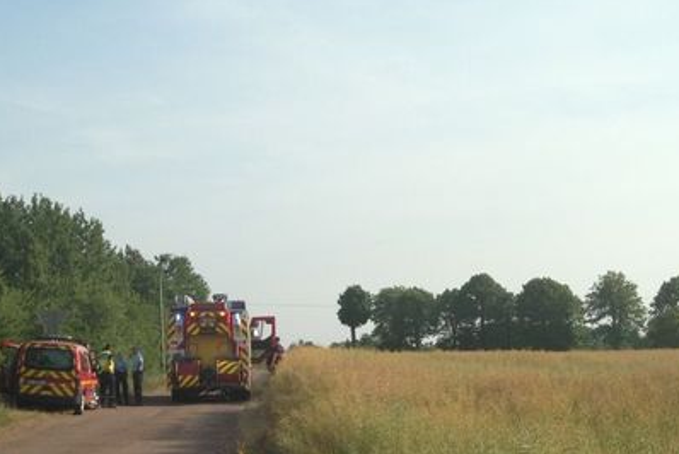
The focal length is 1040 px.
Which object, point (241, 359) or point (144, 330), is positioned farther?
point (144, 330)

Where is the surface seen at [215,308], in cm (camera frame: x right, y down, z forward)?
(-411, 270, 3482)

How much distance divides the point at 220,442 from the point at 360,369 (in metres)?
5.17

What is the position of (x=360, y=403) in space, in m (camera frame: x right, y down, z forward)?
(0.31, 2.55, 15.04)

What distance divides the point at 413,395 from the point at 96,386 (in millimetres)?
16083

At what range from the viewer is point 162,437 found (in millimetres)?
20791

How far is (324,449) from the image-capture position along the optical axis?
1296cm

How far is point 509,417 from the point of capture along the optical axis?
1509 centimetres

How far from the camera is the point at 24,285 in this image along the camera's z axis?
65.0 metres

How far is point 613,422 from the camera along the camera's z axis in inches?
572

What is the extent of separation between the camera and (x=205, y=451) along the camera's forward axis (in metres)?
18.3

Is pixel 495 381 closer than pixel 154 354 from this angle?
Yes

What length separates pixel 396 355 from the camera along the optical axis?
42.5 metres

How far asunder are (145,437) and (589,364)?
25.2 meters

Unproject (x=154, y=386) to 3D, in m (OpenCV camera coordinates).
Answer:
(-8.36, 7.21, 47.37)

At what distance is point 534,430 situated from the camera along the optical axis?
12.0 meters

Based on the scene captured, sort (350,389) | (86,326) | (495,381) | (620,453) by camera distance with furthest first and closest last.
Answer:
(86,326)
(495,381)
(350,389)
(620,453)

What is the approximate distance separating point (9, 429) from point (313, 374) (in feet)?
21.5

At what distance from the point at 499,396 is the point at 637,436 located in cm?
647

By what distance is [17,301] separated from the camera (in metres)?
36.9

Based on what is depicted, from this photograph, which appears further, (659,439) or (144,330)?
(144,330)

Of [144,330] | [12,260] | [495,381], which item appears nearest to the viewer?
[495,381]

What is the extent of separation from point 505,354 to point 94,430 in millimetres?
37416
